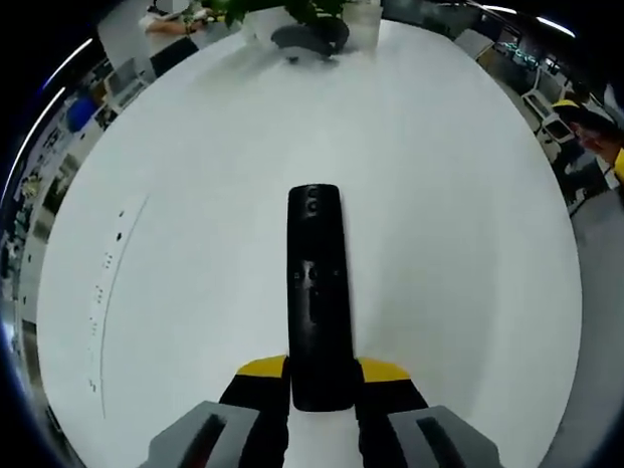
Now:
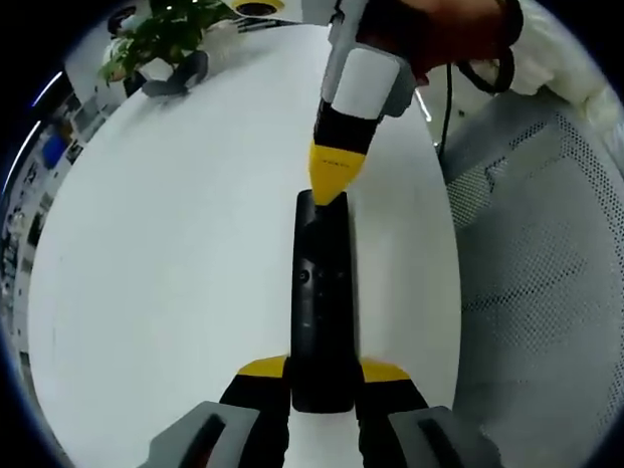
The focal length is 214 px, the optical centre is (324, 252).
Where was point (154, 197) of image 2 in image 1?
[410, 192]
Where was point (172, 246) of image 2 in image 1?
[473, 269]
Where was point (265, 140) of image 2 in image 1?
[500, 174]
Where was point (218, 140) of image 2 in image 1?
[456, 150]
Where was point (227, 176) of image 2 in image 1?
[493, 203]
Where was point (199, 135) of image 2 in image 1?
[423, 129]
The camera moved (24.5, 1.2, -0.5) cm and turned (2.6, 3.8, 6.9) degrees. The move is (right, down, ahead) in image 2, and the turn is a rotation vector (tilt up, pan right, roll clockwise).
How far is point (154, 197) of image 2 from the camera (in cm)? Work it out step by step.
Match in image 1: (410, 192)
Lens distortion: too large to triangulate
Depth ≈ 17.5 cm
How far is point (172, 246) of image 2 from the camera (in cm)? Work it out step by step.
Match in image 1: (473, 269)
Lens distortion: too large to triangulate
Depth ≈ 15.3 cm
